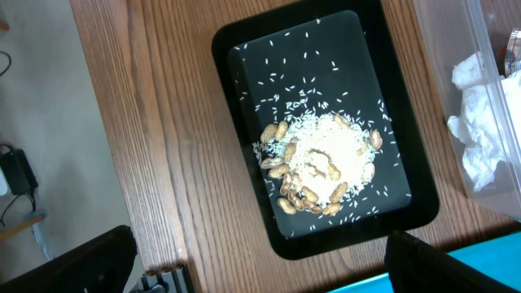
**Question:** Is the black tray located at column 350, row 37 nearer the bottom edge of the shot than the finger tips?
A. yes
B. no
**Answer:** B

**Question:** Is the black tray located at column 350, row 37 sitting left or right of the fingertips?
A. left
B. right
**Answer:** B

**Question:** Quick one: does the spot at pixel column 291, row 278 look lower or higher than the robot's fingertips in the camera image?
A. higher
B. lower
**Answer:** B

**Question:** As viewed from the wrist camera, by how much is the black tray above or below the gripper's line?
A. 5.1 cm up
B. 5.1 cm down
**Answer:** A

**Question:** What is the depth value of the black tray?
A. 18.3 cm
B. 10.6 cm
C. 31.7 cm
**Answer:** C

